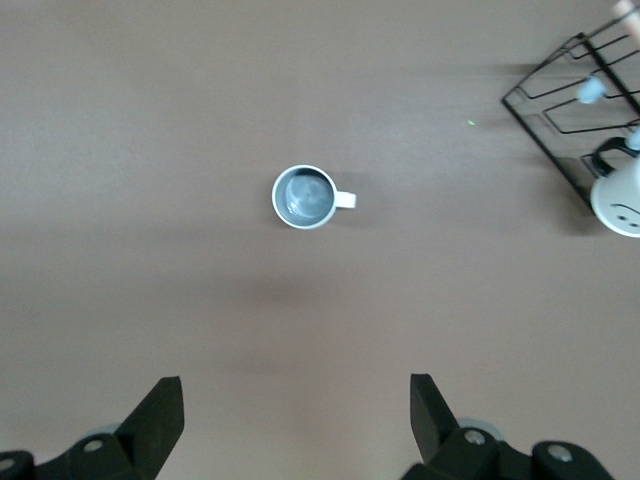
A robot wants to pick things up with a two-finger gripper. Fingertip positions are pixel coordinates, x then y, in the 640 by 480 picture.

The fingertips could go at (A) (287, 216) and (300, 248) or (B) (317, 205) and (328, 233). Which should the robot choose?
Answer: B

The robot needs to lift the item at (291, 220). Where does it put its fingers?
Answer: [[275, 178], [307, 233]]

